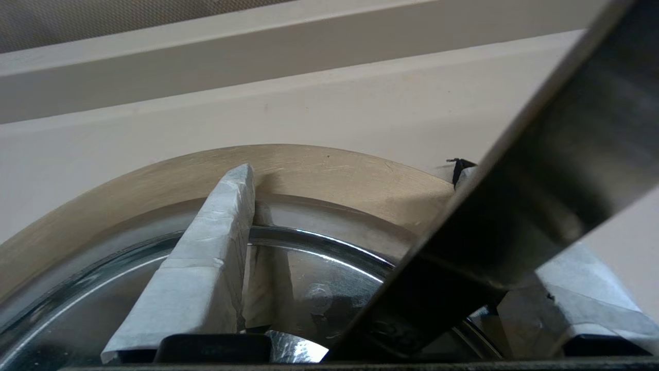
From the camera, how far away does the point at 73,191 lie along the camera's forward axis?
0.542 ft

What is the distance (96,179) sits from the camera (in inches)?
6.65

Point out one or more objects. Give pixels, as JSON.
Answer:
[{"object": "brass ring", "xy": [154, 180]}, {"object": "slanted steel ladle handle", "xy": [515, 217]}, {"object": "shiny lid", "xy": [308, 279]}]
